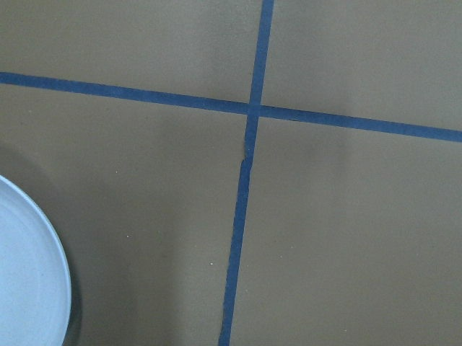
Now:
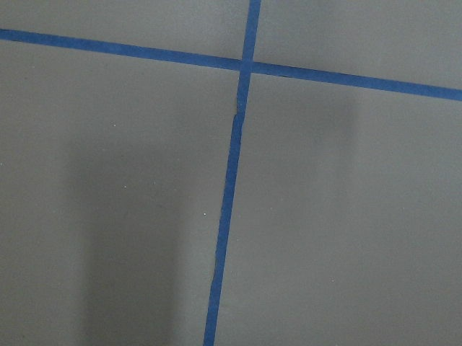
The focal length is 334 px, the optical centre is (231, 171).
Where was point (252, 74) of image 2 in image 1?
[260, 118]
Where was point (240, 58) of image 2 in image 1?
[248, 101]
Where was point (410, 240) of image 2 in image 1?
[423, 286]
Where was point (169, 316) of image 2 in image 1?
out of view
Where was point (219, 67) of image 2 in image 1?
[226, 111]
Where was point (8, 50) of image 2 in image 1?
[2, 93]
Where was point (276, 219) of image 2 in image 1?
[287, 267]
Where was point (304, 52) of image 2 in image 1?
[312, 95]
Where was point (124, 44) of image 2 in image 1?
[127, 87]
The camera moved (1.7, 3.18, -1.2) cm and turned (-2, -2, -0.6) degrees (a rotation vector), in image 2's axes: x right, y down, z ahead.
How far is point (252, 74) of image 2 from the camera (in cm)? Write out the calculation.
Match in image 1: (260, 118)
Lens distortion: small
Corrected for the turn = (260, 118) rotated by (2, 2, 0.6) degrees = (273, 106)
Shift in y = 106 - 74 = 32 px
Pixels from centre = 106 - 171 = -65 px
Depth = (focal length * move down - pixels from centre * move ahead) / shift = (334 * 3.18 - (-65) * (-1.2)) / 32 = (1062.12 - 78) / 32 = 984.12 / 32 = 30.8 cm
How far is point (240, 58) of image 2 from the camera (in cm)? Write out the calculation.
Match in image 1: (248, 101)
Lens distortion: small
Corrected for the turn = (248, 101) rotated by (2, 2, 0.6) degrees = (261, 89)
Shift in y = 89 - 58 = 31 px
Pixels from centre = 89 - 171 = -82 px
Depth = (focal length * move down - pixels from centre * move ahead) / shift = (334 * 3.18 - (-82) * (-1.2)) / 31 = (1062.12 - 98.4) / 31 = 963.72 / 31 = 31.1 cm
